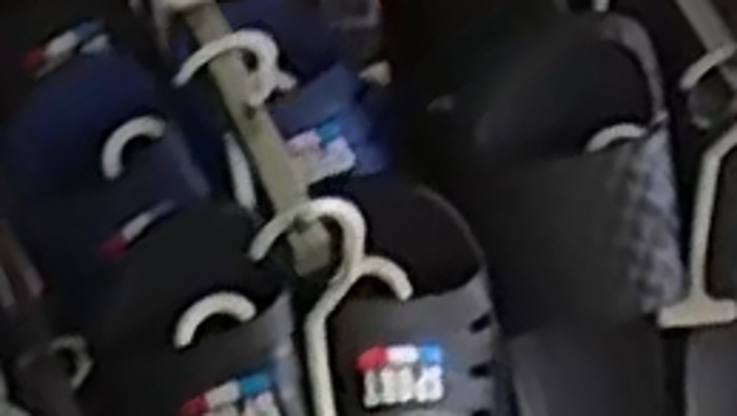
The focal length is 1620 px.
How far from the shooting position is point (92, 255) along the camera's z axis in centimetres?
76.2

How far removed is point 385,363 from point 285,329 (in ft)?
0.157

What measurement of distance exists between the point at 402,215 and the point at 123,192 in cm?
13.2

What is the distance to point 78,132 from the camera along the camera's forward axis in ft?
2.529

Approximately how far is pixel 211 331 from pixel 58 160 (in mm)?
112

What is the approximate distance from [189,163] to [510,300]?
189 millimetres

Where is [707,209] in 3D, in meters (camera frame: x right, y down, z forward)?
(0.165, 0.001, 0.778)

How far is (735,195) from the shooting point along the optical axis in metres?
0.783

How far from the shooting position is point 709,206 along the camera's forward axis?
77.7 centimetres

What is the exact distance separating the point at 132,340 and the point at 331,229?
0.428 ft

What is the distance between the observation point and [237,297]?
73.9 centimetres

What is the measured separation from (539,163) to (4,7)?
28.0 cm

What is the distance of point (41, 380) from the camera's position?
0.978 metres

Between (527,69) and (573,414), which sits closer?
(527,69)

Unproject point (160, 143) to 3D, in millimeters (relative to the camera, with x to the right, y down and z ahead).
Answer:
(-98, -31, 774)

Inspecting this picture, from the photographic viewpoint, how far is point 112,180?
30.19 inches

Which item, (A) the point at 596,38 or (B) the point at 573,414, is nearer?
(A) the point at 596,38

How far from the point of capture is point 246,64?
685 millimetres

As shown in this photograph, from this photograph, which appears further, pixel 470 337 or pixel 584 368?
pixel 584 368

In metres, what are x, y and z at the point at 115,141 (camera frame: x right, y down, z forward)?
(-0.119, -0.032, 0.771)

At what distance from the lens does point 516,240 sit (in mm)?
828
